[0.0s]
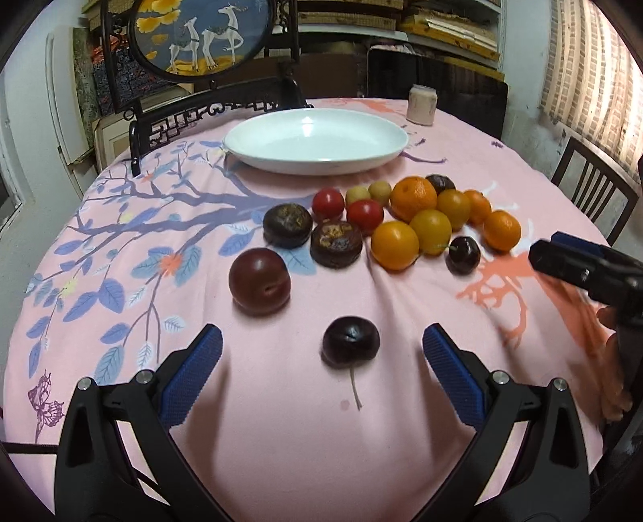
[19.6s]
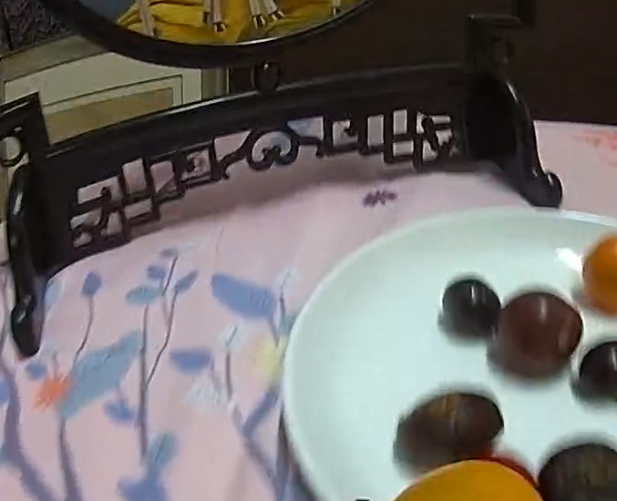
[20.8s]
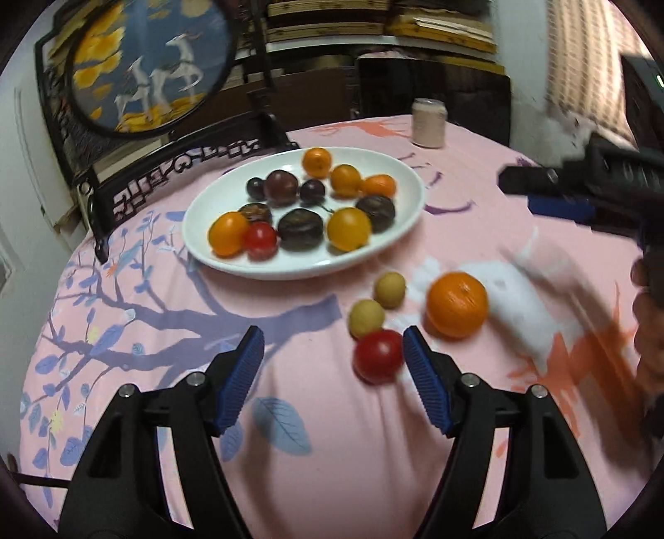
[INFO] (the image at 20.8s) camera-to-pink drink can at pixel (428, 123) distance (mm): 380
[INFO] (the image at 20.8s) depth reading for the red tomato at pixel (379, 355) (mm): 130
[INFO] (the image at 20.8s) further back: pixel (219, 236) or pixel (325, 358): pixel (219, 236)
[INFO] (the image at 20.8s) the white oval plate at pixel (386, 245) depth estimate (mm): 177
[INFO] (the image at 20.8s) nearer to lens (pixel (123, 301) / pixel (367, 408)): pixel (367, 408)
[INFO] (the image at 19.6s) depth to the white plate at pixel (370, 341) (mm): 262
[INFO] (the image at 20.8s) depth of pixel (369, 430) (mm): 118
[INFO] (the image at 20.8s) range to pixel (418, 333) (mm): 109
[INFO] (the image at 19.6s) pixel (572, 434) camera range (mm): 209
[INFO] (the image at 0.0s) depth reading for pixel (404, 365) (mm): 129
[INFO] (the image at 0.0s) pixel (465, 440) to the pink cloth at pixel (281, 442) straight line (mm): 101
